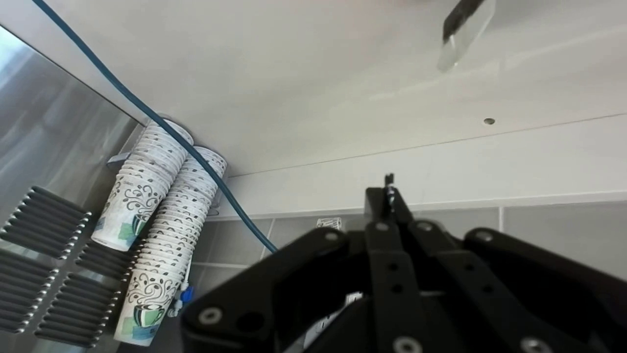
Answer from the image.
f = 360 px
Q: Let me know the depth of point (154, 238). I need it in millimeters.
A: about 656 mm
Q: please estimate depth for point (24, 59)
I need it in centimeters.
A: about 58.3 cm
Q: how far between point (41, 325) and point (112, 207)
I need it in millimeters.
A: about 211 mm
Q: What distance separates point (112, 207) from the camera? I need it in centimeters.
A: about 60.7 cm
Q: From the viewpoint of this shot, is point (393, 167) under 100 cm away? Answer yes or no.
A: yes
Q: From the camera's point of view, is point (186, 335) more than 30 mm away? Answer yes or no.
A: yes
